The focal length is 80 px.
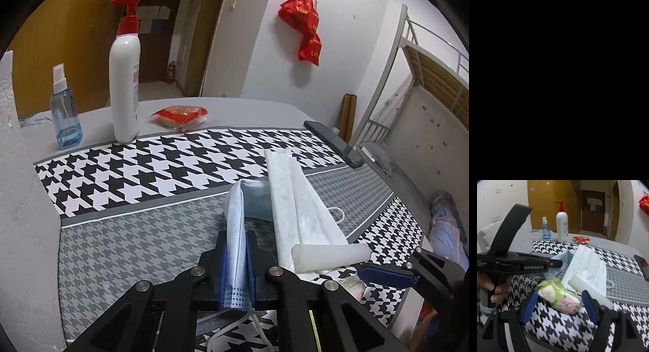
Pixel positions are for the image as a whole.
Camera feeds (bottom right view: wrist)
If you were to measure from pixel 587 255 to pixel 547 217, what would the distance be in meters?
1.475

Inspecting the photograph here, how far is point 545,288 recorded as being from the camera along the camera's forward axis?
0.128m

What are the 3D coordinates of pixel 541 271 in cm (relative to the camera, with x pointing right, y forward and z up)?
(-3.3, 12.3, -0.9)

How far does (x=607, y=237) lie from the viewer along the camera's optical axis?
271.9cm

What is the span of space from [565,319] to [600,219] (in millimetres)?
3911

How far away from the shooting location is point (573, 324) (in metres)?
0.111

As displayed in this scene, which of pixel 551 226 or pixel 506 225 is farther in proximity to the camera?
pixel 551 226

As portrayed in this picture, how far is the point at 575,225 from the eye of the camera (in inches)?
100.44

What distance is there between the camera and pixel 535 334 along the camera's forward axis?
94mm

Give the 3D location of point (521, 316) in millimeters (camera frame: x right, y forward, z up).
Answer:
(-39, 59, -48)

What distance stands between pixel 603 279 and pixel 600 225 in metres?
3.803

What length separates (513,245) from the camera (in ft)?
0.719

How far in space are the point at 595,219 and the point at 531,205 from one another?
2.876 metres

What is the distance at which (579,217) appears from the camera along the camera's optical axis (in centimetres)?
294.7

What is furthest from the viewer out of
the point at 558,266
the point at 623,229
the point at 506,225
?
the point at 623,229

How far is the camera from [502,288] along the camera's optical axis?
0.103 m

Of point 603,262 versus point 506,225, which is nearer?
point 506,225

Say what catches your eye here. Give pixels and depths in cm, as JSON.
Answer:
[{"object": "floral tissue pack", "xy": [563, 296], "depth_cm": 11.8}]
